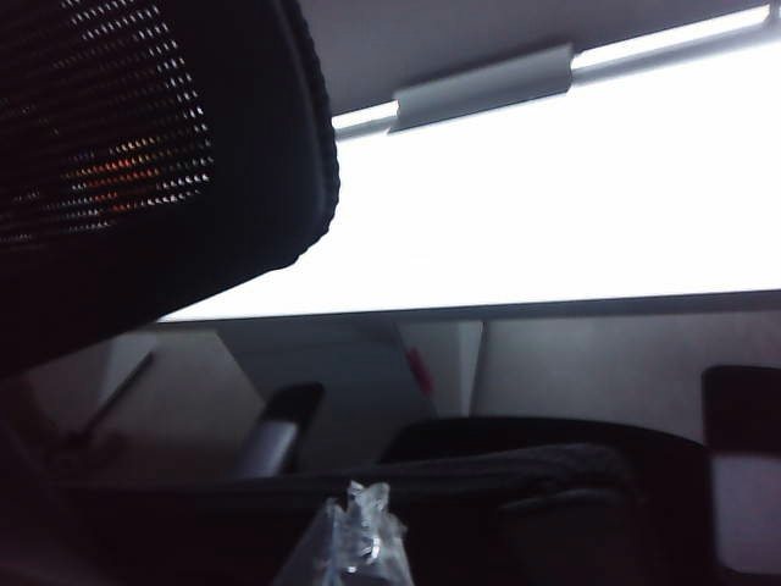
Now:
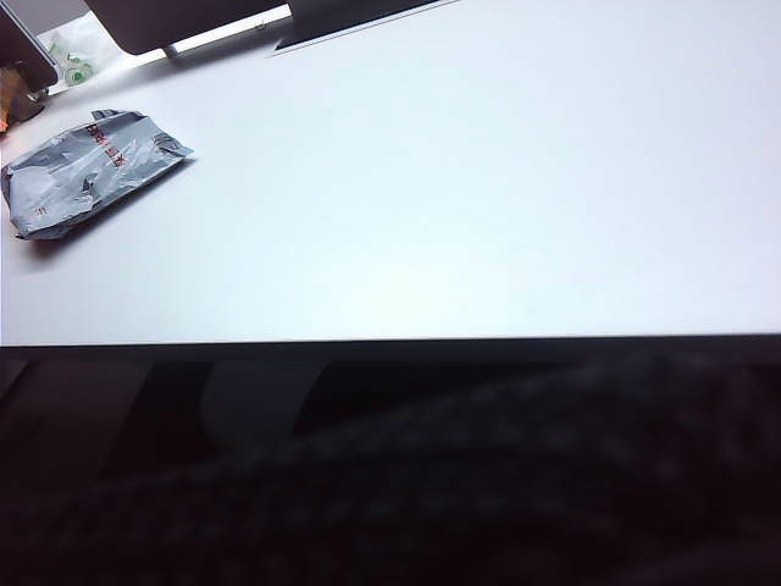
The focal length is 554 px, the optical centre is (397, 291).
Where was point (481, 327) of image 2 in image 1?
[548, 293]
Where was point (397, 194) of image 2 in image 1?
[490, 224]
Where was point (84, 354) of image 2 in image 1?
[272, 318]
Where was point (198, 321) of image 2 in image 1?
[356, 296]
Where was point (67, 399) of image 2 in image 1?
[160, 417]
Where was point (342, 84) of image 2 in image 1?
[445, 157]
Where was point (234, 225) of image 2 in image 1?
[373, 243]
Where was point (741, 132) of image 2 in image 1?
[719, 189]
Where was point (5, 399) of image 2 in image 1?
[103, 414]
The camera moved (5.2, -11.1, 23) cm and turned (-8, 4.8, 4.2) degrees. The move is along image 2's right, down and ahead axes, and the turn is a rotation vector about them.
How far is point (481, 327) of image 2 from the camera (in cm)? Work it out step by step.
In image 1: (548, 293)
Lens distortion: small
Corrected for the turn = (548, 293) rotated by (8, -4.8, -4.2) degrees = (497, 207)
Disparity in y = 207 - 327 = -120 px
Pixels from centre = 207 - 291 = -84 px
Depth = (focal length * move down - pixels from centre * move ahead) / disparity = (554 * (-11.1) - (-84) * 23) / (-120) = (-6149.4 - (-1932)) / (-120) = -4217.4 / (-120) = 35.1 cm
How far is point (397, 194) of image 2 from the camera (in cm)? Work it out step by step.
In image 1: (490, 224)
Lens distortion: small
Corrected for the turn = (490, 224) rotated by (8, -4.8, -4.2) degrees = (437, 140)
Disparity in y = 140 - 194 = -54 px
Pixels from centre = 140 - 291 = -151 px
Depth = (focal length * move down - pixels from centre * move ahead) / disparity = (554 * (-11.1) - (-151) * 23) / (-54) = (-6149.4 - (-3473)) / (-54) = -2676.4 / (-54) = 49.6 cm
